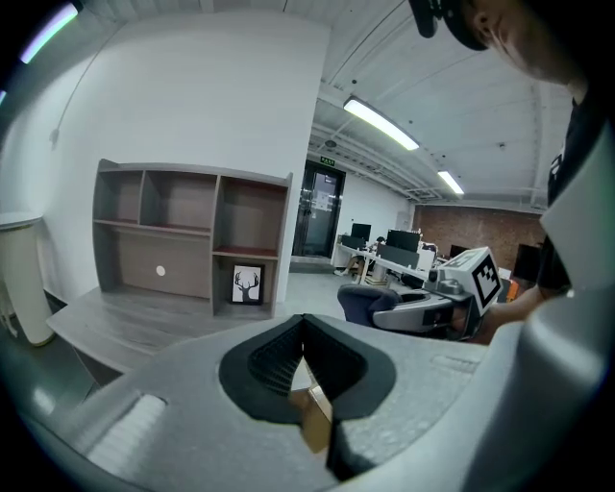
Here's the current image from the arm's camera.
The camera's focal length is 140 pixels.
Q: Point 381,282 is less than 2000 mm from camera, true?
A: No.
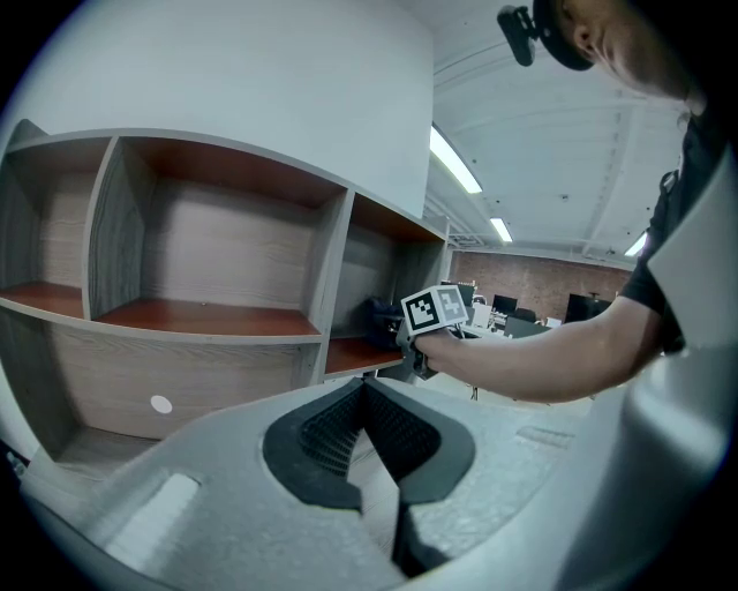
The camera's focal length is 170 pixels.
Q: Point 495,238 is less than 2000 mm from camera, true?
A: No.
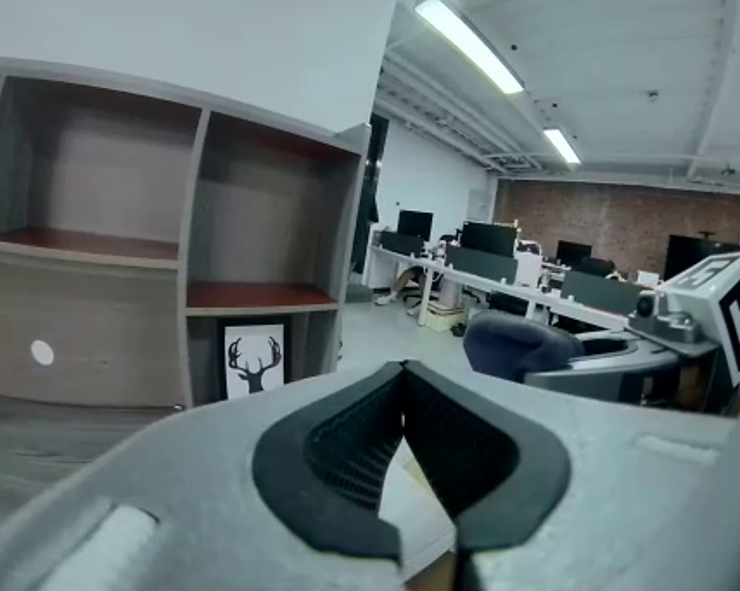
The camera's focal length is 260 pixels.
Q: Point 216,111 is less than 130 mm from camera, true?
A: No.
